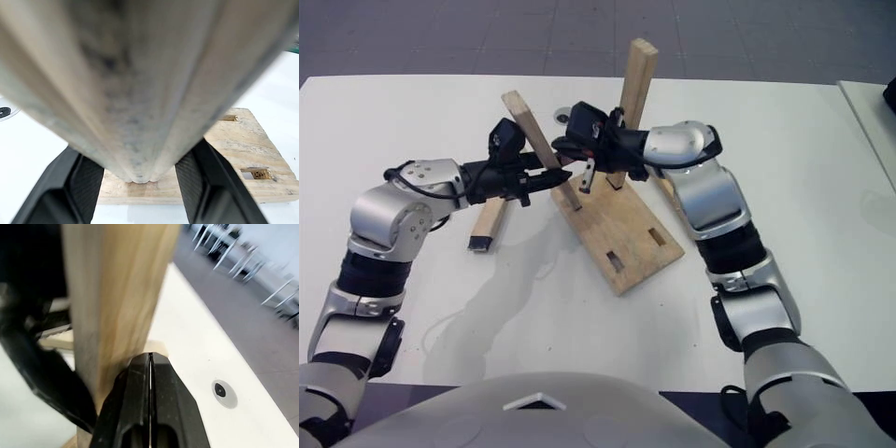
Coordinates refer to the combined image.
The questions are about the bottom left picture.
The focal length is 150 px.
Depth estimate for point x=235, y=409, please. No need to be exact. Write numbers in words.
Twenty-eight centimetres
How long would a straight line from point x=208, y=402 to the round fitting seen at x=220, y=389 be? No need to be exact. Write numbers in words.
Five centimetres
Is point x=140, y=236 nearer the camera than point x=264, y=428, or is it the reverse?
Point x=140, y=236
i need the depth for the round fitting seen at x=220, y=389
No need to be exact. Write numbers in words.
Thirty centimetres
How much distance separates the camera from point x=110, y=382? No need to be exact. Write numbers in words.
Eight centimetres
